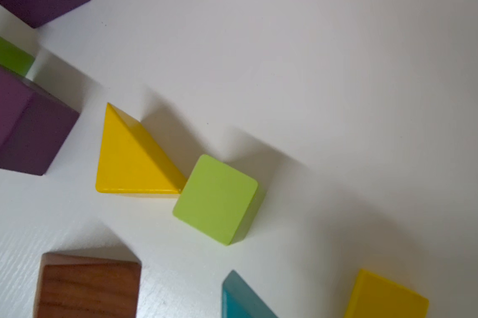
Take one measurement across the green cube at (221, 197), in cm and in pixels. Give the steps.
Actual span: about 3.0 cm
Edges: (203, 233), (236, 170)
Apparent span = sqrt((236 - 203)^2 + (233 - 170)^2) = 71 px
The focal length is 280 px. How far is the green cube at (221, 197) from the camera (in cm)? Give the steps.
Depth = focal length * actual span / apparent span = 280 * 3.0 / 71 = 11.8 cm
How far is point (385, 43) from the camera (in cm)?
15.8
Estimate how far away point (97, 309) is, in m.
0.139
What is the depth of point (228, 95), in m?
0.160
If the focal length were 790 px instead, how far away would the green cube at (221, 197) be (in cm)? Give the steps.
Depth = focal length * actual span / apparent span = 790 * 3.0 / 71 = 33.4 cm
